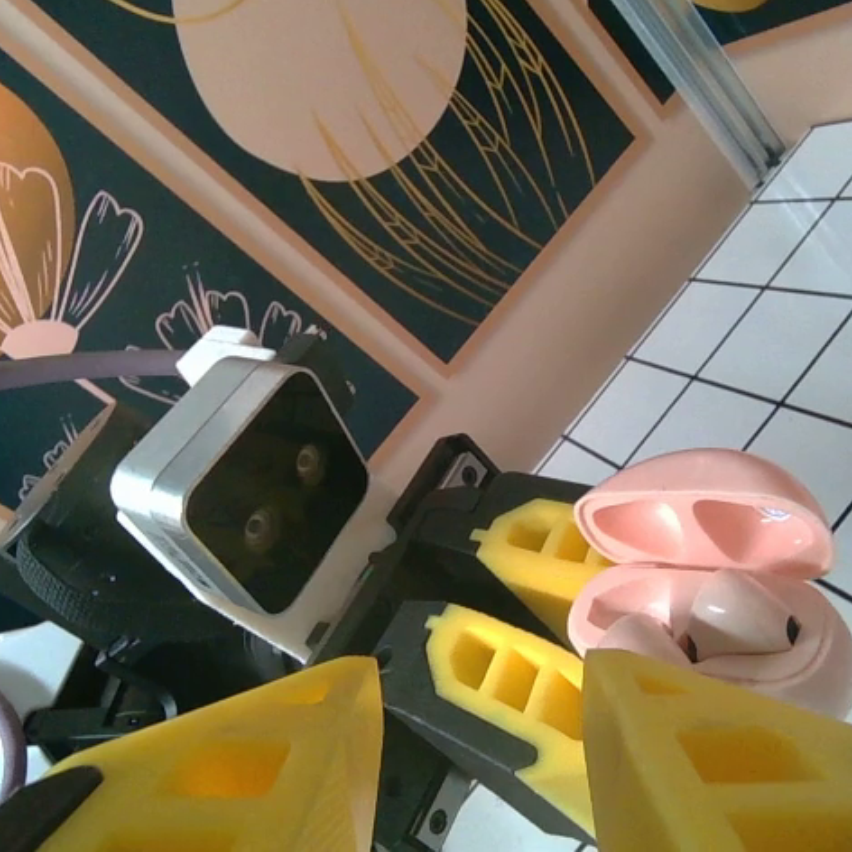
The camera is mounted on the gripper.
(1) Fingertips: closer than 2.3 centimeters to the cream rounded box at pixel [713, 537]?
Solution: No
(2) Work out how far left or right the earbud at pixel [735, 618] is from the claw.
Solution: Right: 4.2 centimeters
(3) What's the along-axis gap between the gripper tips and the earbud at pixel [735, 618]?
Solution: 2.2 centimeters
